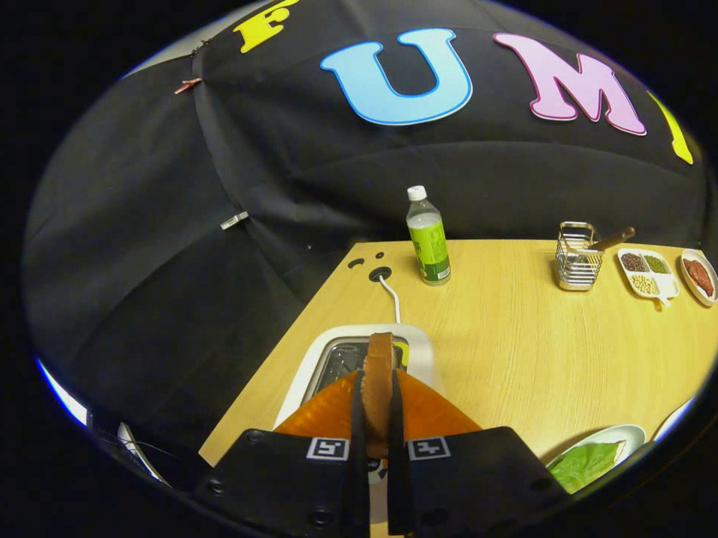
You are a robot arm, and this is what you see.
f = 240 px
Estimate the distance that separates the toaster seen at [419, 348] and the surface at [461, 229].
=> 50.7 cm
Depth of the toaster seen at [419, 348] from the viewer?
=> 17.8 cm
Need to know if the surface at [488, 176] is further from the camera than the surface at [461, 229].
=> no
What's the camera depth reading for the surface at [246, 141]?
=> 63.2 cm
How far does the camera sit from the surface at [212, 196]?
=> 70.3 cm
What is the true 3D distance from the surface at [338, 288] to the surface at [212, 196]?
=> 57.9 cm
